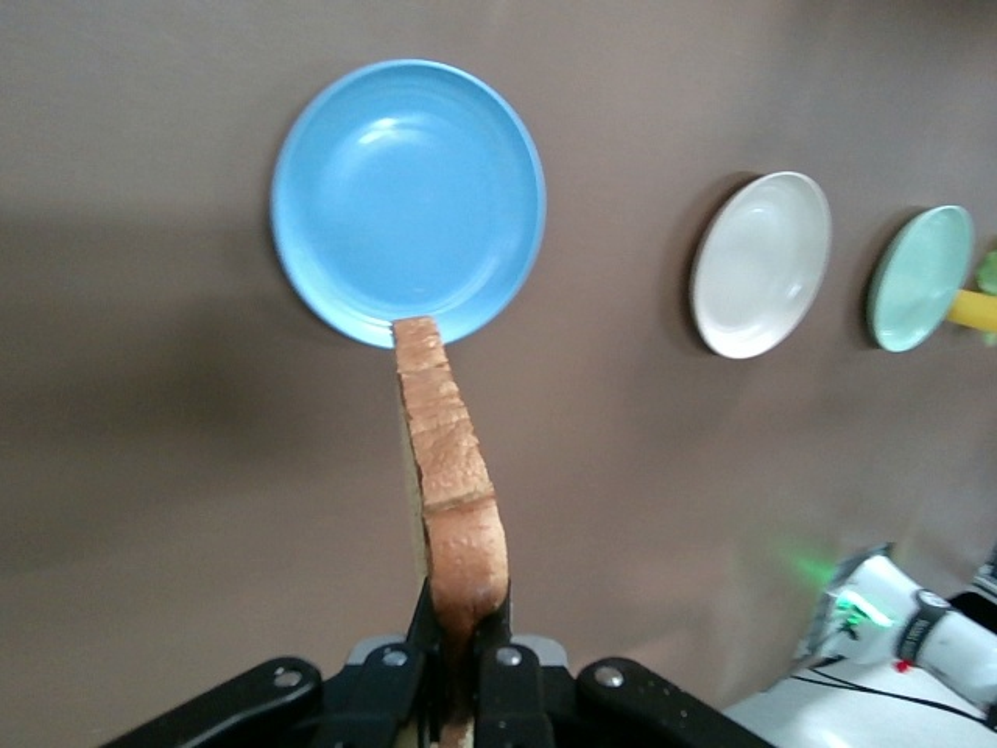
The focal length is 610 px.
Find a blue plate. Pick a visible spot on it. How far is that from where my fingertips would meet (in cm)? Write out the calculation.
Where the fingertips would meet: pixel (466, 609), depth ≈ 16.4 cm
Blue plate: pixel (410, 201), depth ≈ 43.8 cm
Ahead = object depth − fingertip depth = 43.8 − 16.4 = 27.4 cm
Right of the fingertips ≈ -5.8 cm
Down from the fingertips ≈ -19.2 cm
Distance = √(ahead² + right² + down²) = √(27.4² + (-5.8)² + (-19.2)²) = 34.0 cm
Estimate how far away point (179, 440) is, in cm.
42.6
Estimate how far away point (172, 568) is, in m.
0.46
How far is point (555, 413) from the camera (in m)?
0.59
